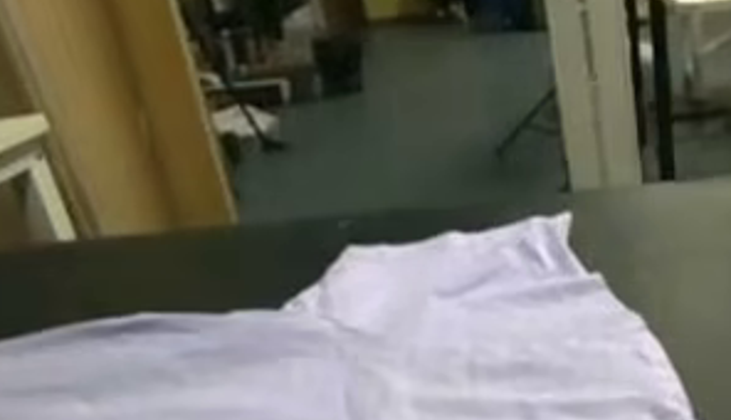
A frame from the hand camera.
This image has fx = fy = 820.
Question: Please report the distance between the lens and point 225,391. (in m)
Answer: 0.404 meters

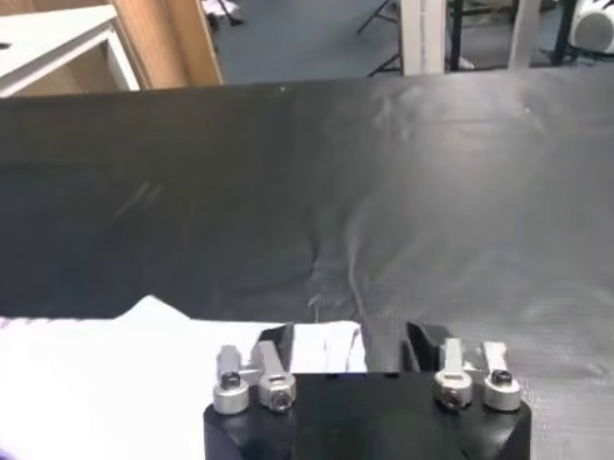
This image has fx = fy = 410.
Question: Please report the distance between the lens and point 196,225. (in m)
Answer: 0.353 meters

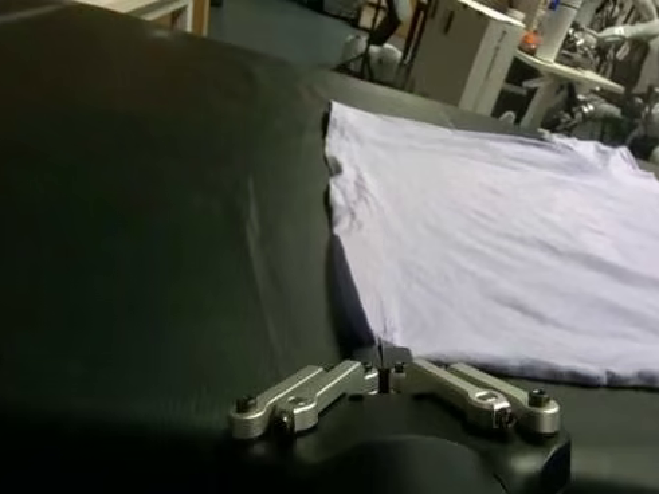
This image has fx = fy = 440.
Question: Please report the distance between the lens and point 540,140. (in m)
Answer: 0.606 meters

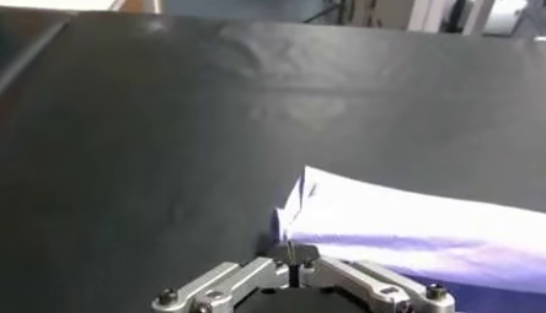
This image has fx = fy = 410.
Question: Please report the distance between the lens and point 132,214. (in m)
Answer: 0.302 meters

